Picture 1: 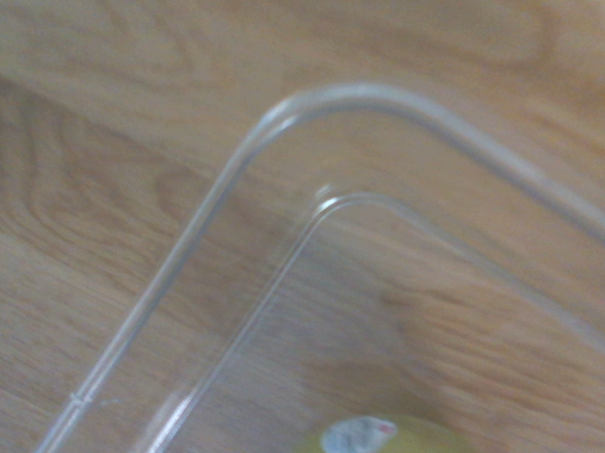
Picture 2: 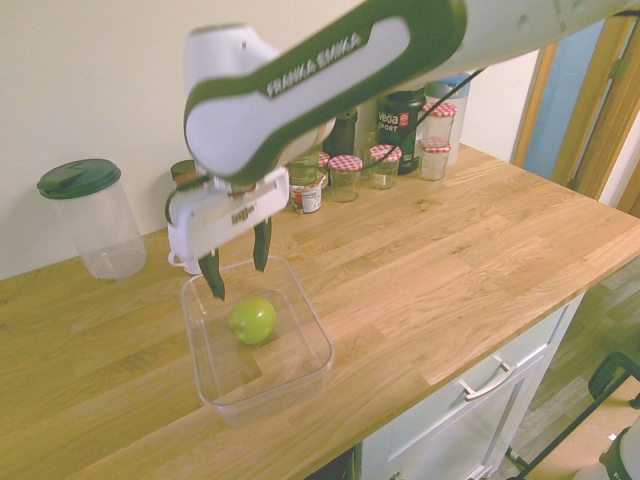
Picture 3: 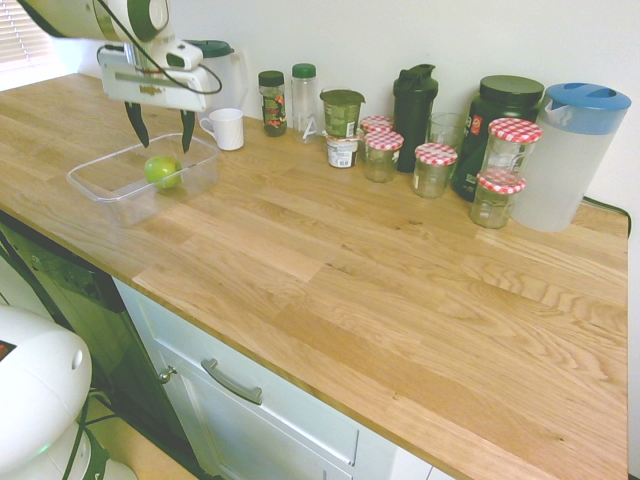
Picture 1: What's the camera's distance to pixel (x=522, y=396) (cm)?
About 22.8 cm from the camera.
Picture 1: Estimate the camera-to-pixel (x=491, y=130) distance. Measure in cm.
22.7 cm or so.
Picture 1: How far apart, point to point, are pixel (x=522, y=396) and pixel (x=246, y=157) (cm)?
Looks like 11.6 cm.
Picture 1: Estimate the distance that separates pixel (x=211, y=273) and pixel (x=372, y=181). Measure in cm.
Roughly 6.1 cm.
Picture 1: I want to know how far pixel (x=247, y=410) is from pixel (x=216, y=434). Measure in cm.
roughly 1.3 cm
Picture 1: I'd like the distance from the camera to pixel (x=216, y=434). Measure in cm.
23.8 cm from the camera.
